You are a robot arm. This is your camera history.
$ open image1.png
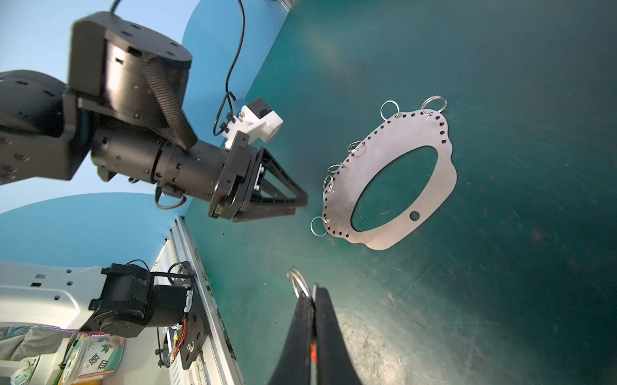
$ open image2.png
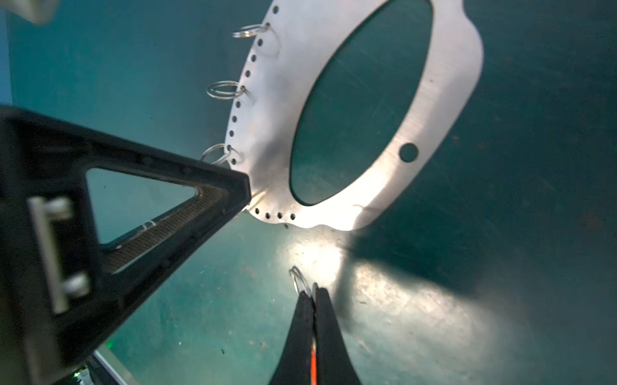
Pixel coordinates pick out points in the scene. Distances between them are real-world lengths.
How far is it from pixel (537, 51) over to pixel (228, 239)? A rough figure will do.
About 192 mm, straight-line.

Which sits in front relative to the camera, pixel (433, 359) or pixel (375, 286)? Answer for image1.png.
The nearer one is pixel (433, 359).

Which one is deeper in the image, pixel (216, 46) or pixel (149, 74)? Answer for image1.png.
Pixel (216, 46), I'd say.

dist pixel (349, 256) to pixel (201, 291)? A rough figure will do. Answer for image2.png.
That's roughly 138 mm.

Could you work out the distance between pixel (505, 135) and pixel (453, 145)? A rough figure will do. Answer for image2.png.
~18 mm

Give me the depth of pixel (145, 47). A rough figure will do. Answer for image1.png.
About 150 mm from the camera.

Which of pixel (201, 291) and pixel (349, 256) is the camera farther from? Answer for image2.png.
Pixel (201, 291) lies farther out.

